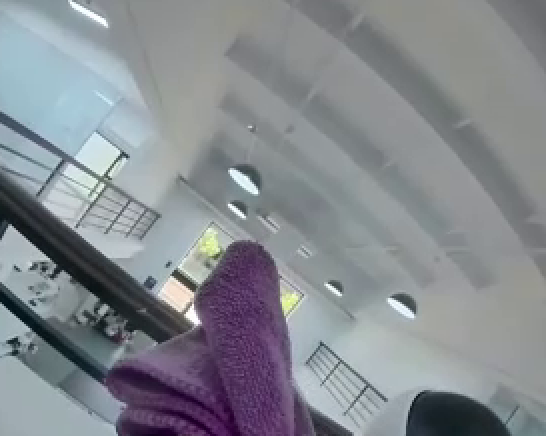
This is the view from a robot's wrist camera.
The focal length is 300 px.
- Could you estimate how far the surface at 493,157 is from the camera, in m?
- I'd say 3.242m.
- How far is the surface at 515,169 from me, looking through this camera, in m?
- Somewhere near 3.081m.
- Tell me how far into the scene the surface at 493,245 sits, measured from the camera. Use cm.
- Maybe 425.0cm.
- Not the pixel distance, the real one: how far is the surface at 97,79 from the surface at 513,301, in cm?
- Approximately 867.1cm.
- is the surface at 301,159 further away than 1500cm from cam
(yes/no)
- no
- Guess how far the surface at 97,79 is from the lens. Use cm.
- The surface at 97,79 sits about 548.2cm away.
